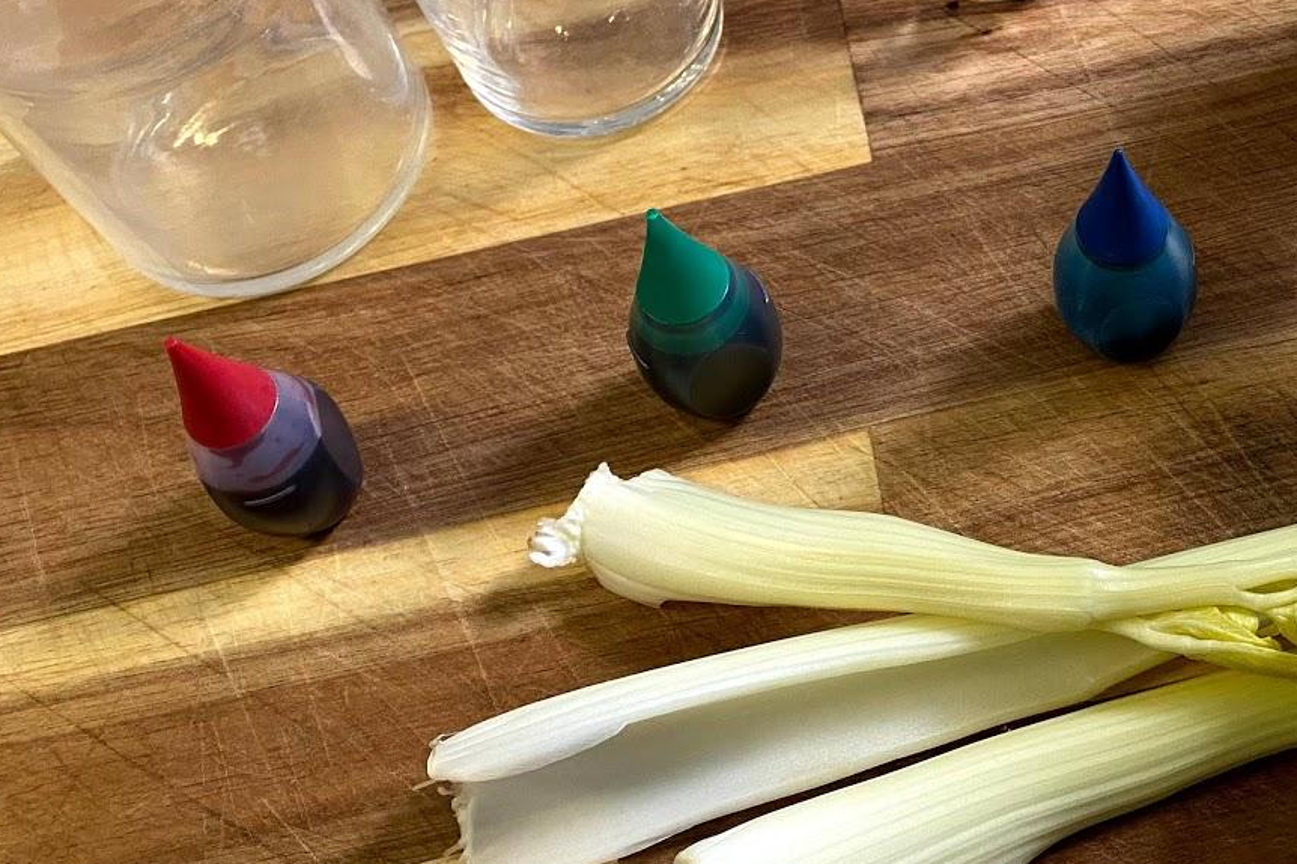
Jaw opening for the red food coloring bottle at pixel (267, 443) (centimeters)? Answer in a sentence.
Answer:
The width across the red food coloring bottle at pixel (267, 443) works out to 2.9 cm.
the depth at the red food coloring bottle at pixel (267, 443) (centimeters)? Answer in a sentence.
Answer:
The photo places the red food coloring bottle at pixel (267, 443) at a depth of 52.0 cm.
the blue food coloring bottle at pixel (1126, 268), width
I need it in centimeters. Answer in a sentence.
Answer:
The span of the blue food coloring bottle at pixel (1126, 268) from edge to edge is 2.6 cm.
